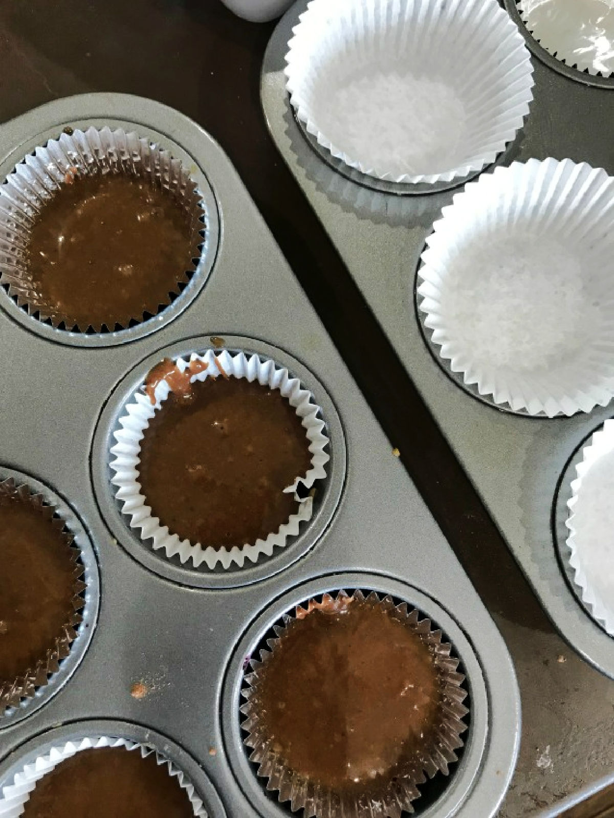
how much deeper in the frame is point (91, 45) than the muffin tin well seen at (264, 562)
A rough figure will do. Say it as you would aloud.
Forty-two millimetres
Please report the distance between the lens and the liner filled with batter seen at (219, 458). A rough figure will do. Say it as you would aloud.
Two hundred sixty-five millimetres
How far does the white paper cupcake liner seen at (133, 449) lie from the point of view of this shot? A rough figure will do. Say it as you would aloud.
Two hundred sixty-five millimetres
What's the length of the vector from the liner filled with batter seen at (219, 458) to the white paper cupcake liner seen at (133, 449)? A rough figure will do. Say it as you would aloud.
Twenty-five millimetres
